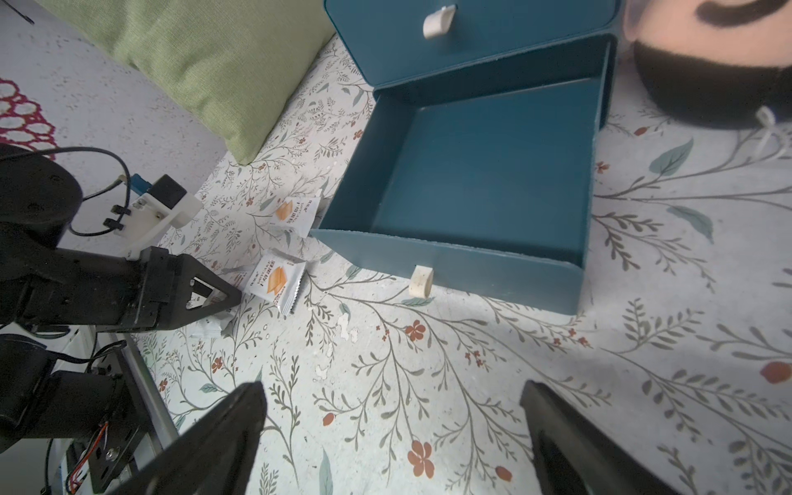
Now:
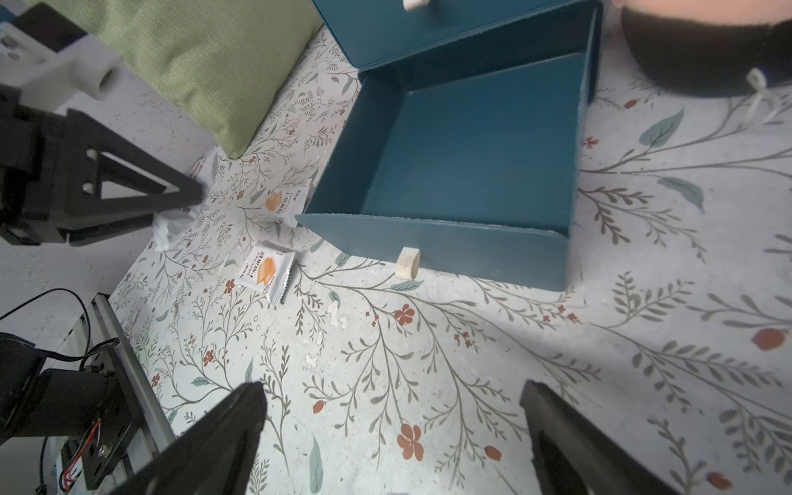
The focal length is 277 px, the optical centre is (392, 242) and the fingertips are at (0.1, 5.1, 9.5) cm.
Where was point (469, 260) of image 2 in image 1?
[482, 281]
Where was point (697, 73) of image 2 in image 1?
[708, 108]
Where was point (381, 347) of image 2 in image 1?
[392, 362]
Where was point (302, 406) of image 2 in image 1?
[312, 417]
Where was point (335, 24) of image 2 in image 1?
[353, 44]
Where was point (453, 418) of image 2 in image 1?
[464, 436]
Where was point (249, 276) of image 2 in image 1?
[259, 285]
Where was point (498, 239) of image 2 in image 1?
[514, 266]
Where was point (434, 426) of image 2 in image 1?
[445, 444]
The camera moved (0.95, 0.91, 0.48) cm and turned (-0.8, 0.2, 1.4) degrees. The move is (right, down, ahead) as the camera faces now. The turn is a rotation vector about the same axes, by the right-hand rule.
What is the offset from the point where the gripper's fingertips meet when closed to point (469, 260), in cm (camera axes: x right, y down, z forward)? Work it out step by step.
In image 1: (482, 281)
Lens distortion: small, but non-square pixels can throw off triangulation
Depth by eye ≈ 17.3 cm
Right of the camera = (x - centre x) · depth / focal length = (469 - 392) · 17.3 / 277 = 4.8 cm
Down from the camera = (y - centre y) · depth / focal length = (260 - 242) · 17.3 / 277 = 1.1 cm
From the fingertips = (right, down, depth) - fingertips = (4.8, 1.1, 17.3) - (0.1, 5.1, 9.5) = (4.7, -4.0, 7.8) cm
Is that point where the fingertips would close? no
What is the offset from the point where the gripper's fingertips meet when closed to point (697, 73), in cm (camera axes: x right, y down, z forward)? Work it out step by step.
In image 1: (708, 108)
Lens distortion: small, but non-square pixels can throw off triangulation
Depth by eye ≈ 15.5 cm
Right of the camera ≈ 17.2 cm
Down from the camera ≈ -8.9 cm
From the fingertips = (right, down, depth) - fingertips = (17.2, -8.9, 15.5) - (0.1, 5.1, 9.5) = (17.1, -14.0, 6.0) cm
Is that point where the fingertips would close? no
